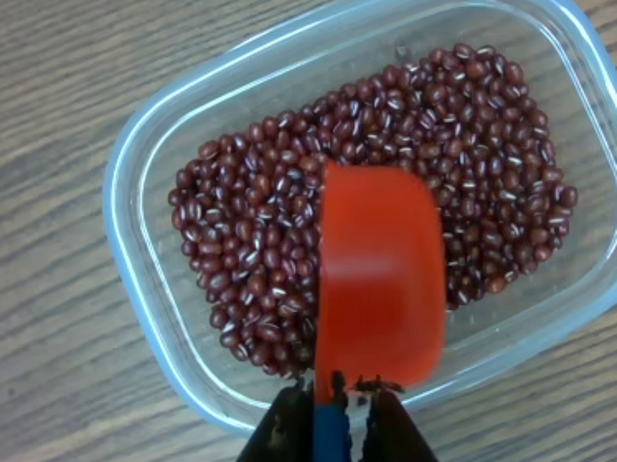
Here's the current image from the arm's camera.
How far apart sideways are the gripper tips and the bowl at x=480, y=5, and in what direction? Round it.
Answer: 0.04 m right
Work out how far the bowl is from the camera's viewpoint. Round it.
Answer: around 0.17 m
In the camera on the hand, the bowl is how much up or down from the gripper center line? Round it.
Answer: 0.06 m up
